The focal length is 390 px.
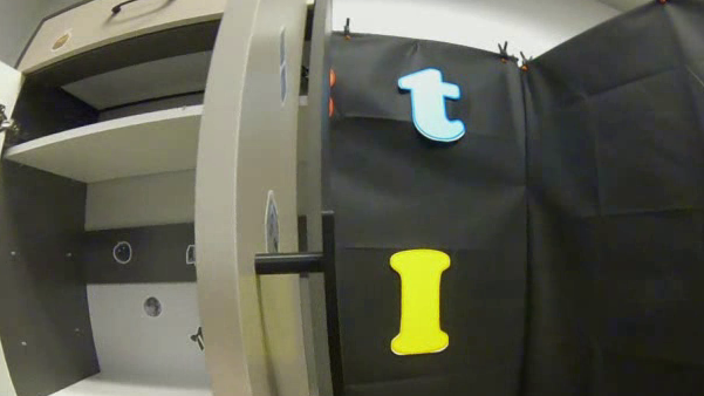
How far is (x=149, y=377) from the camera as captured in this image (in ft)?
0.913

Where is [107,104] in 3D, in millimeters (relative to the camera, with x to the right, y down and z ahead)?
(-263, -126, 330)

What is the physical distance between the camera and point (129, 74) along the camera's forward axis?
27.0cm

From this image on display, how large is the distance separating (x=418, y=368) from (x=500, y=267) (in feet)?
0.753

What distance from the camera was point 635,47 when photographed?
38.5 centimetres

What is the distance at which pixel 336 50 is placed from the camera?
0.592 metres

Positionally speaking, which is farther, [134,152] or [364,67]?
[364,67]

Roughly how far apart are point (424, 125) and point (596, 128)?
27.0 centimetres

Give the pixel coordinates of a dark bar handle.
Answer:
(287, 263)

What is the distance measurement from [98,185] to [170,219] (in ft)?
0.321

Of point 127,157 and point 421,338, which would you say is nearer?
point 127,157

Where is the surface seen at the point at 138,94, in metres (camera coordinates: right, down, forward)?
(-0.216, -0.128, 0.323)

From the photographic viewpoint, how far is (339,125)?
566mm

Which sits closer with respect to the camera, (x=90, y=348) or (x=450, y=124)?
(x=90, y=348)

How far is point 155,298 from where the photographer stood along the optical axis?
0.294 m

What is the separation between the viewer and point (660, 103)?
352mm

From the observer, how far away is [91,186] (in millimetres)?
310

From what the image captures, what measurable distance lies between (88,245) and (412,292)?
439 mm
